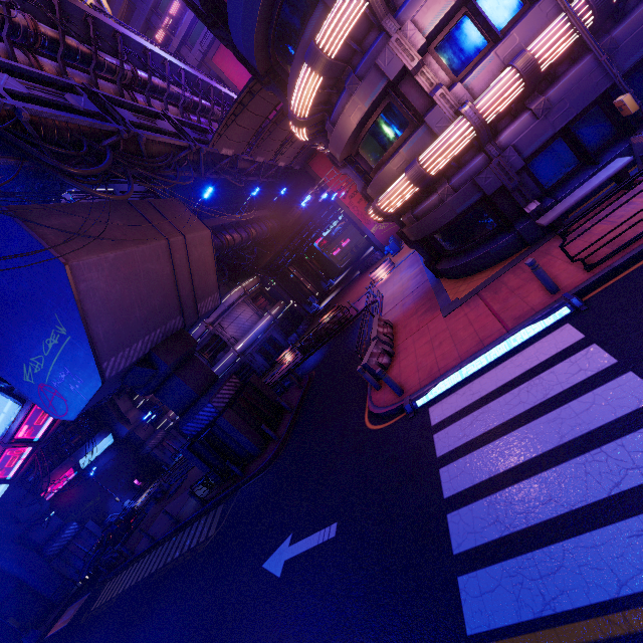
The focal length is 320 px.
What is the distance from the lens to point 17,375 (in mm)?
13852

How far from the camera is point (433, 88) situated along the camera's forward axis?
31.9 ft

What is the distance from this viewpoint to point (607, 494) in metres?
4.27

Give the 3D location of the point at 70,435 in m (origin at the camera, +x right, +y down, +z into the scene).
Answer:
(-27.80, 12.65, 35.66)

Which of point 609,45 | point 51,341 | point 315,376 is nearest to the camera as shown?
point 609,45

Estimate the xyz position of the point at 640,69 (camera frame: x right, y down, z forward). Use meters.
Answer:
(9.26, -7.31, 9.34)

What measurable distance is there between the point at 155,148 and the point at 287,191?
22195 millimetres

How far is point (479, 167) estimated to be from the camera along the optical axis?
34.2ft

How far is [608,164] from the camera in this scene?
973 cm

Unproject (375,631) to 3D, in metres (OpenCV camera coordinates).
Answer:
(0.87, 5.04, 5.23)

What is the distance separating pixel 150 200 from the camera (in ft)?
57.9

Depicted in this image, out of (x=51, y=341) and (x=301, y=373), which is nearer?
(x=51, y=341)

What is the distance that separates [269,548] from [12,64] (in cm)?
1734

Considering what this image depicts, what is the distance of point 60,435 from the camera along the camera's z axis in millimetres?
34656

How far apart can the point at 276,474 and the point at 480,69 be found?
15.5 m

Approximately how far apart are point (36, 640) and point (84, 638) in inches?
488

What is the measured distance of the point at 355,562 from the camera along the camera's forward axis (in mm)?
6621

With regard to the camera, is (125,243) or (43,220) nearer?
(43,220)

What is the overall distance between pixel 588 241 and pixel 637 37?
5.64 meters

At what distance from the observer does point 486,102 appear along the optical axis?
29.8 ft

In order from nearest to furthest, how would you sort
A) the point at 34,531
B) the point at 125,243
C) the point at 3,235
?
the point at 3,235
the point at 125,243
the point at 34,531

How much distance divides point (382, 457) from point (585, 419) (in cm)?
474

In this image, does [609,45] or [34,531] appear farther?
[34,531]
